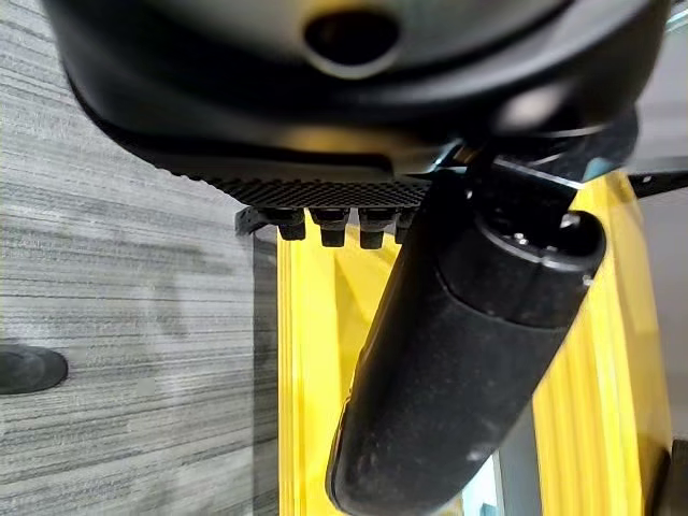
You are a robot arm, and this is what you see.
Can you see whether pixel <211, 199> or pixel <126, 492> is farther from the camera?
Pixel <211, 199>
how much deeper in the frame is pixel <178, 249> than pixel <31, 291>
12.4 centimeters
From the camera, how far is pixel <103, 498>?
47.2 centimeters
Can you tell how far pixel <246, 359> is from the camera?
62.9 centimeters
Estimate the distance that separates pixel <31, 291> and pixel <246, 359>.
33.1 centimeters
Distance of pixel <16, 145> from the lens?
45.8 centimeters
